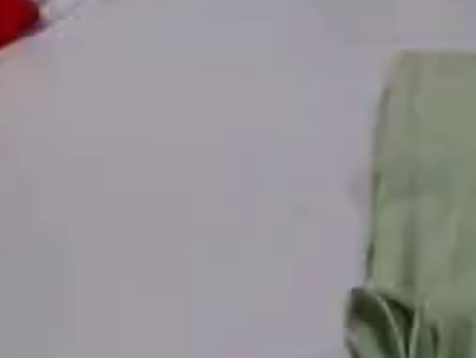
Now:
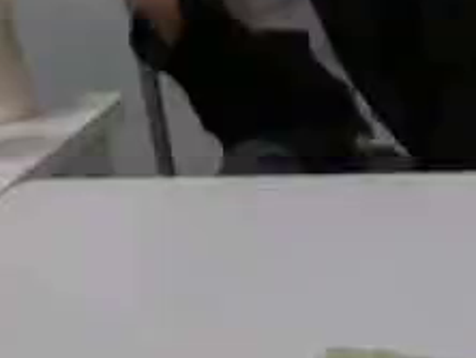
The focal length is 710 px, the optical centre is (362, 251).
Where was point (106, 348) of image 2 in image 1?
[184, 84]
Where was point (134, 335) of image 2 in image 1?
[205, 76]
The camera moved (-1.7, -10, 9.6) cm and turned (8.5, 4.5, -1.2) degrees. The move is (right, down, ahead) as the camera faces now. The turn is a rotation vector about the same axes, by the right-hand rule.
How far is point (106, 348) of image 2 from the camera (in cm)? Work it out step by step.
In image 1: (184, 84)
Lens distortion: small
With the camera's turn undone = (184, 84) rotated by (-8.5, -4.5, 1.2) degrees = (131, 185)
Disparity in y = 185 - 348 = -163 px
Pixels from centre = 185 - 251 = -66 px
Depth = (focal length * move down - pixels from centre * move ahead) / disparity = (710 * (-10) - (-66) * 9.6) / (-163) = (-7100 - (-633.6)) / (-163) = -6466.4 / (-163) = 39.7 cm
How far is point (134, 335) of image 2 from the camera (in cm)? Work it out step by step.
In image 1: (205, 76)
Lens distortion: small
With the camera's turn undone = (205, 76) rotated by (-8.5, -4.5, 1.2) degrees = (153, 178)
Disparity in y = 178 - 335 = -157 px
Pixels from centre = 178 - 251 = -73 px
Depth = (focal length * move down - pixels from centre * move ahead) / disparity = (710 * (-10) - (-73) * 9.6) / (-157) = (-7100 - (-700.8)) / (-157) = -6399.2 / (-157) = 40.8 cm
